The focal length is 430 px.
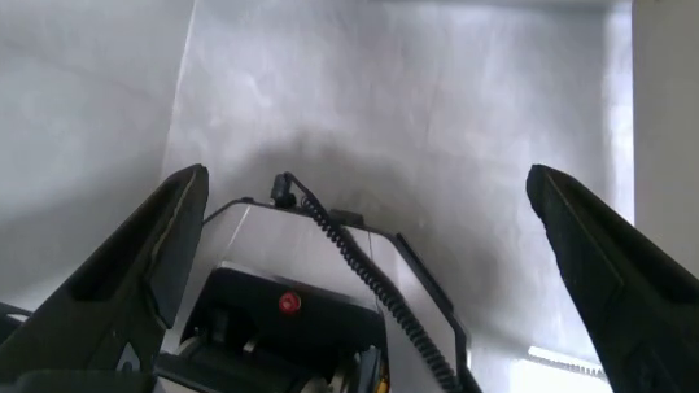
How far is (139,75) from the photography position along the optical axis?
0.812 metres

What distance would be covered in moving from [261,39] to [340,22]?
0.173 metres

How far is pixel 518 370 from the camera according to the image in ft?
2.375

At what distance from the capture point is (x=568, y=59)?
688 millimetres

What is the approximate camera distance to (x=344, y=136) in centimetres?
80.6

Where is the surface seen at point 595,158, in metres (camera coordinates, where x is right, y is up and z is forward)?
(0.389, 0.060, 0.672)

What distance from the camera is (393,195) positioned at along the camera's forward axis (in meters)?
0.775

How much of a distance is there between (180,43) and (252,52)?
161mm

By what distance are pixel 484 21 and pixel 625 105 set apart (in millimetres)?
264

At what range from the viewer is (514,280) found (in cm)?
71.8

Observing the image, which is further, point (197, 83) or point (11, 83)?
point (197, 83)

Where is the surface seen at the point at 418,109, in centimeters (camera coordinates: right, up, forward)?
(12.3, 15.6, 76.2)

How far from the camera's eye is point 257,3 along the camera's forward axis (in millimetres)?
866

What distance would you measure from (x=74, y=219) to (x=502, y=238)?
29.98 inches

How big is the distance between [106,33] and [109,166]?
24.6 cm

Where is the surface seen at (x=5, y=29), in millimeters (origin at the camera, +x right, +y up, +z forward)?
(-493, 240, 584)

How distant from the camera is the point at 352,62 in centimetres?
80.4

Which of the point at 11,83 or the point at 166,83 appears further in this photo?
the point at 166,83

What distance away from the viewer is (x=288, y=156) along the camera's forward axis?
2.772 feet

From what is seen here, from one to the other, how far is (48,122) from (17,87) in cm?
7.1

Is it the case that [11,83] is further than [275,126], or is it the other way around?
[275,126]
